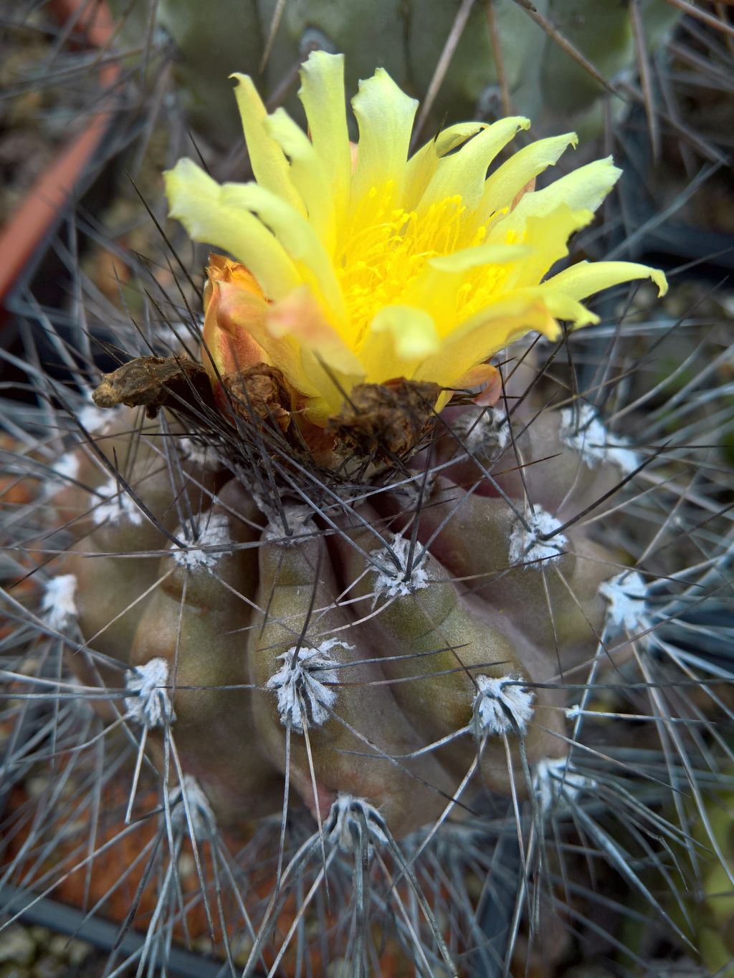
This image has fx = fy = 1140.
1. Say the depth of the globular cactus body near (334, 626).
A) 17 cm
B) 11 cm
B
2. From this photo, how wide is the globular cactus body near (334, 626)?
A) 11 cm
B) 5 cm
B
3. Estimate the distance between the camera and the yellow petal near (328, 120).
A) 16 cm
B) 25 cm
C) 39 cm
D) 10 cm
D
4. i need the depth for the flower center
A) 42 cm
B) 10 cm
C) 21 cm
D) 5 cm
B
